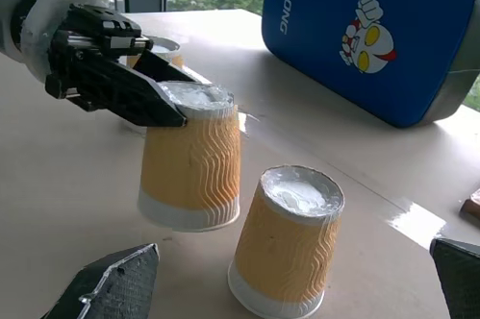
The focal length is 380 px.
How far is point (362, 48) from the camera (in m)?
0.522
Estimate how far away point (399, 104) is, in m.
0.512
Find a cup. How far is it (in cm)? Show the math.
Position in the image: (280, 264)
Edges: (267, 318), (305, 167)
Apparent size = sqrt((305 - 267)^2 + (318 - 167)^2) = 156 px
Actual size ≈ 10.3 cm
Depth = focal length * actual size / apparent size = 380 * 10.3 / 156 = 25.1 cm
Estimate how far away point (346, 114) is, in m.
0.531
